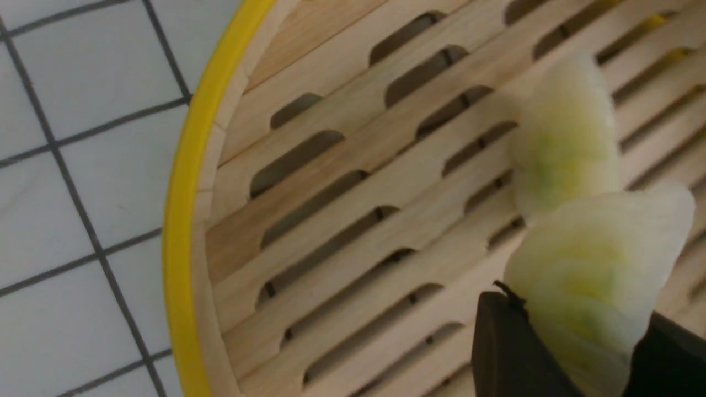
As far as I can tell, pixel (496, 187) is 17.9 cm from the camera.
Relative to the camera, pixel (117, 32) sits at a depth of 18.4 cm.
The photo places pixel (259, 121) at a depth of 16.5 cm.
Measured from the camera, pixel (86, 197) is 18.0 cm away.
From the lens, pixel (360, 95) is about 17.2 cm away.
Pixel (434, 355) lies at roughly 17.3 cm from the camera.
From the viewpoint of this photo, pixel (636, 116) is 18.9 cm away.
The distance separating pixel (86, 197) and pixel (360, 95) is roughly 10.5 cm.
